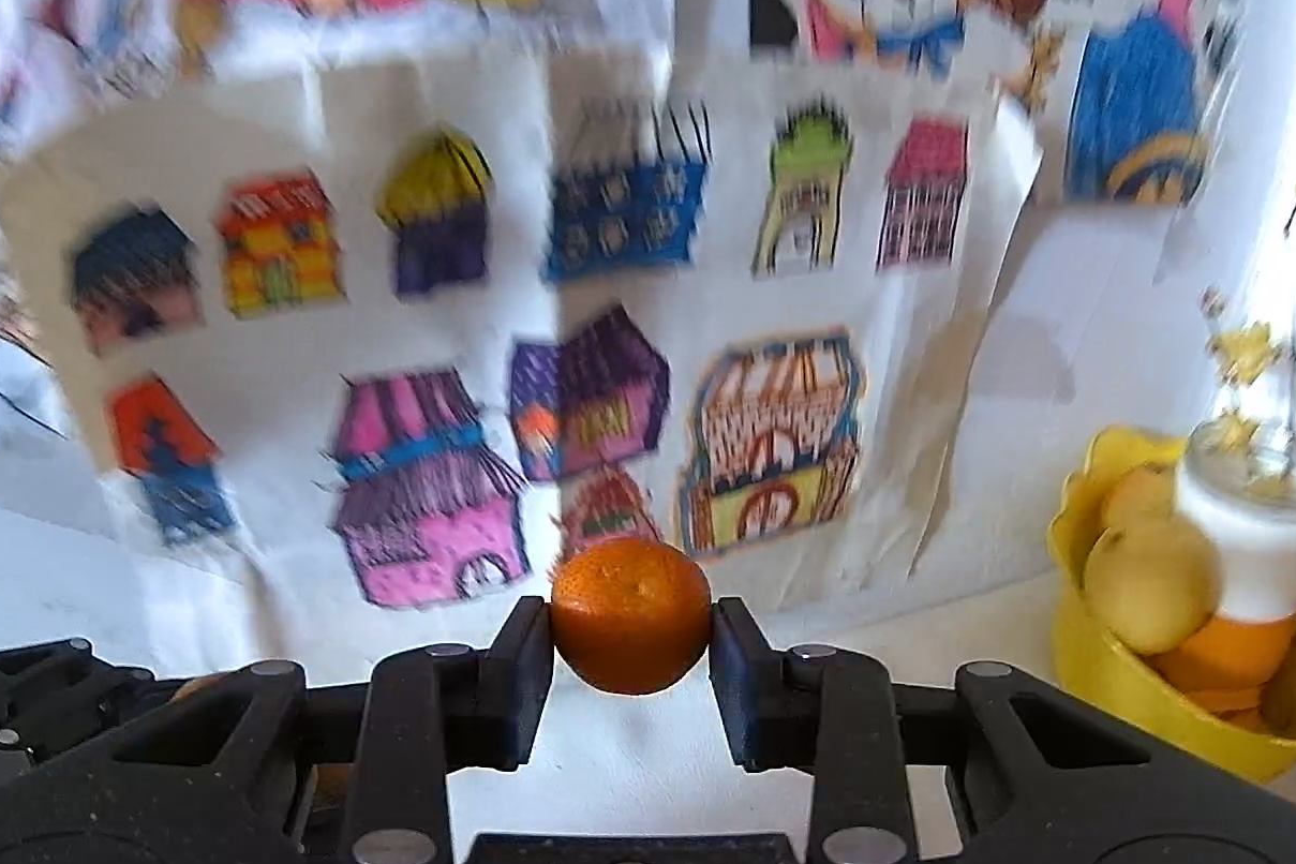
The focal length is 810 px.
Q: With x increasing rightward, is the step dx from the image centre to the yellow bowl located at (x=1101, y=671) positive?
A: Yes.
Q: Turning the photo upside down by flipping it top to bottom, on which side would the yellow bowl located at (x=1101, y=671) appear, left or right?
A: Right.
